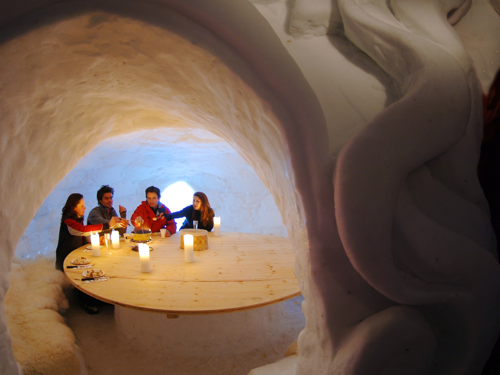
what's the real distance the point at 452,99 to the person seated at table at 78,239
Report lengths in m.
3.64
Which is closer to where the photo was taken from, the point at 452,99 or the person seated at table at 78,239?
point at 452,99
Tell me the distance from the viewpoint to the point at 373,43. Report lengths in m.
1.46
Could you estimate how far the point at 176,32 is from the camera? Report lengths in m.
1.45
Is the point at 216,39 nearer than 0.98 m to the camera or not?
no
What distance is there between the point at 176,32 and the point at 373,43? Report lengths in m.
0.75
